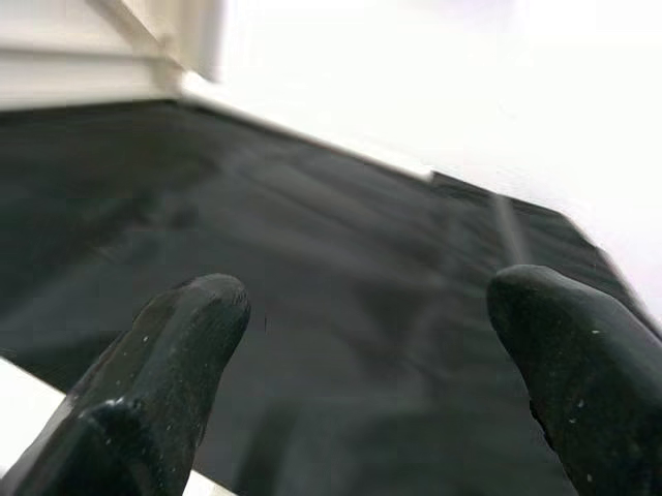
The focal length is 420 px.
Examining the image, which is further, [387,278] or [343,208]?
[343,208]

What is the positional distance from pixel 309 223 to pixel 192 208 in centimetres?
10.4

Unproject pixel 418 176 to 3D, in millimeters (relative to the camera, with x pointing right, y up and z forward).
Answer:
(133, 102, 634)

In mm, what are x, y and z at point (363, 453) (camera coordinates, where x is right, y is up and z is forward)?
(15, -94, 188)

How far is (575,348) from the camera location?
0.07 m

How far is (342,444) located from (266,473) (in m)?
0.04

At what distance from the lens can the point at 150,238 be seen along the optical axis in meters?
0.29

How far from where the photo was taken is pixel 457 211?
0.55 m

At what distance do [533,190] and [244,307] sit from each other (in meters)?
0.61

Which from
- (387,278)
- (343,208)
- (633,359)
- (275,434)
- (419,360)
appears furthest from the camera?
(343,208)

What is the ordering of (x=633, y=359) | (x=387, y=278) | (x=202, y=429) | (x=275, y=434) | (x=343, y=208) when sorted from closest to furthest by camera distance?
(x=633, y=359) < (x=202, y=429) < (x=275, y=434) < (x=387, y=278) < (x=343, y=208)

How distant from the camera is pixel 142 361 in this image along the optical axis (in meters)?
0.06

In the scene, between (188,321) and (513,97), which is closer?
(188,321)

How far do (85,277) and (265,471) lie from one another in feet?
0.50

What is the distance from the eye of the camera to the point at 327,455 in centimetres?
18.2

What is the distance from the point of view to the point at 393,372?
239 mm

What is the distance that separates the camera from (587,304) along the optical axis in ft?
0.23

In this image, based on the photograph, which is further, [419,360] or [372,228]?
[372,228]

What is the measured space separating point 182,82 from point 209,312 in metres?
0.64

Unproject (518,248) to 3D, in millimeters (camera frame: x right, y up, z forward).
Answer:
(216, -6, 479)

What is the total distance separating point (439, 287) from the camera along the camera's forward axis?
1.132 feet

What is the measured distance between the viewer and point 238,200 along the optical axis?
39.3 cm

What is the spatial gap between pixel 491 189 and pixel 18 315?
0.59 meters
